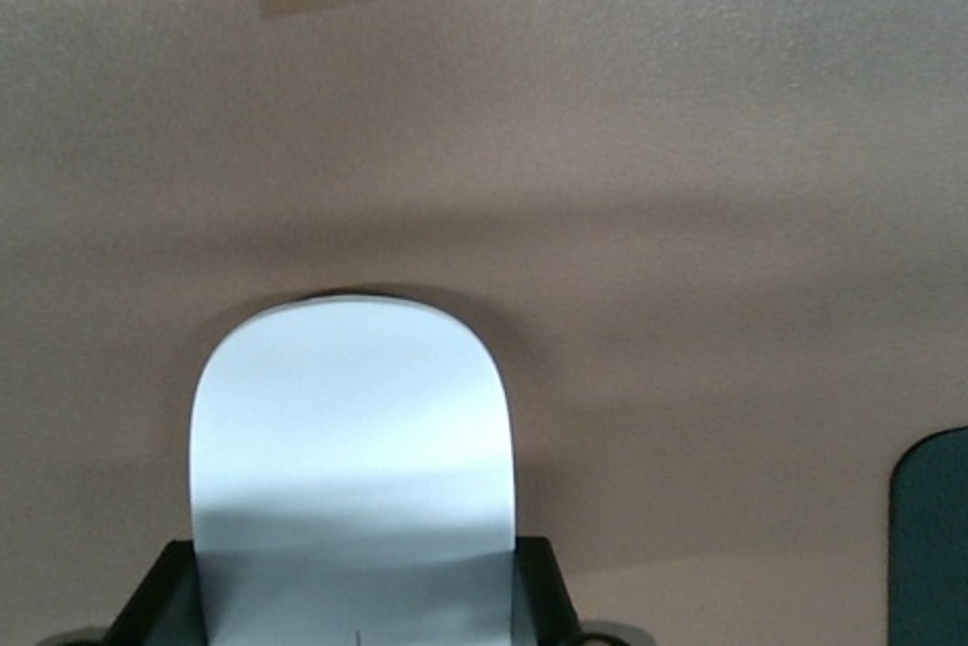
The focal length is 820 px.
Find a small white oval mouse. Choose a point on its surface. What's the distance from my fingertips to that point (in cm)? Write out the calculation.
Where the fingertips would meet: pixel (360, 576), depth ≈ 16.4 cm
Small white oval mouse: pixel (355, 489), depth ≈ 14.7 cm
Ahead = object depth - fingertip depth = 14.7 - 16.4 = -1.7 cm
Right of the fingertips ≈ 0.0 cm
Down from the fingertips ≈ -2.2 cm
Total distance = √(ahead² + right² + down²) = √((-1.7)² + 0.0² + (-2.2)²) = 2.8 cm
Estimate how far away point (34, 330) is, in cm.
15.1
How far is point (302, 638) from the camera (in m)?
0.153
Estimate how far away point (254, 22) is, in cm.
13.5
